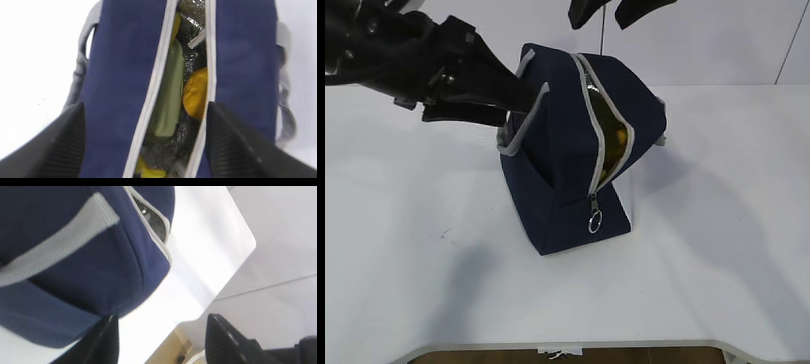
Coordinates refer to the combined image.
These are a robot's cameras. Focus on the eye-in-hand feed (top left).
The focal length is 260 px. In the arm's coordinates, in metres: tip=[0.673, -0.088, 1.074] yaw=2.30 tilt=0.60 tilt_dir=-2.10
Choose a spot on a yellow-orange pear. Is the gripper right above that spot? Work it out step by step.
Yellow-orange pear: pixel (196, 93)
Where the gripper would land: (175, 109)
Gap right in the picture ≈ 0.027 m
Gap up in the picture ≈ 0.019 m
Picture right, in the arm's axes = (cos(yaw), sin(yaw)) = (cos(2.30), sin(2.30)) = (-0.666, 0.746)
Picture up, in the arm's axes = (-sin(yaw), cos(yaw)) = (-0.746, -0.666)
Move = gap right * picture right + gap up * picture up = 0.027 * (-0.666, 0.746) + 0.019 * (-0.746, -0.666) = (-0.032, 0.007) m
Target = tip + move = (0.673, -0.088) + (-0.032, 0.007) = (0.641, -0.081) m
Distance to move = sqrt((-0.032)^2 + 0.007^2) = 0.033 m
Lined up (within 0.02 m)? 0.033 >= 0.02, so no
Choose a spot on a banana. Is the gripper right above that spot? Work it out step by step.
Banana: pixel (153, 173)
Where the gripper would land: (175, 109)
Gap right in the picture ≈ -0.022 m
Gap up in the picture ≈ -0.066 m
Picture right, in the arm's axes = (cos(yaw), sin(yaw)) = (cos(2.30), sin(2.30)) = (-0.666, 0.746)
Picture up, in the arm's axes = (-sin(yaw), cos(yaw)) = (-0.746, -0.666)
Move = gap right * picture right + gap up * picture up = -0.022 * (-0.666, 0.746) + (-0.066) * (-0.746, -0.666) = (0.064, 0.028) m
Target = tip + move = (0.673, -0.088) + (0.064, 0.028) = (0.737, -0.060) m
Distance to move = sqrt(0.064^2 + 0.028^2) = 0.070 m
Lined up (within 0.02 m)? 0.070 >= 0.02, so no
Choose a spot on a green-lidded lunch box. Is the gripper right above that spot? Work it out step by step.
Green-lidded lunch box: pixel (169, 92)
Where the gripper would land: (175, 109)
Gap right in the picture ≈ -0.005 m
Gap up in the picture ≈ 0.021 m
Picture right, in the arm's axes = (cos(yaw), sin(yaw)) = (cos(2.30), sin(2.30)) = (-0.666, 0.746)
Picture up, in the arm's axes = (-sin(yaw), cos(yaw)) = (-0.746, -0.666)
Move = gap right * picture right + gap up * picture up = -0.005 * (-0.666, 0.746) + 0.021 * (-0.746, -0.666) = (-0.012, -0.018) m
Target = tip + move = (0.673, -0.088) + (-0.012, -0.018) = (0.661, -0.106) m
Distance to move = sqrt((-0.012)^2 + (-0.018)^2) = 0.022 m
Lined up (within 0.02 m)? 0.022 >= 0.02, so no
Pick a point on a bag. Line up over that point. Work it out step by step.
Bag: pixel (126, 54)
Where the gripper would land: (175, 109)
Gap right in the picture ≈ -0.026 m
Gap up in the picture ≈ 0.046 m
Picture right, in the arm's axes = (cos(yaw), sin(yaw)) = (cos(2.30), sin(2.30)) = (-0.666, 0.746)
Picture up, in the arm's axes = (-sin(yaw), cos(yaw)) = (-0.746, -0.666)
Move = gap right * picture right + gap up * picture up = -0.026 * (-0.666, 0.746) + 0.046 * (-0.746, -0.666) = (-0.017, -0.050) m
Target = tip + move = (0.673, -0.088) + (-0.017, -0.050) = (0.656, -0.138) m
Distance to move = sqrt((-0.017)^2 + (-0.050)^2) = 0.053 m
Lined up before the move (within 0.02 m)? 0.053 >= 0.02, so no
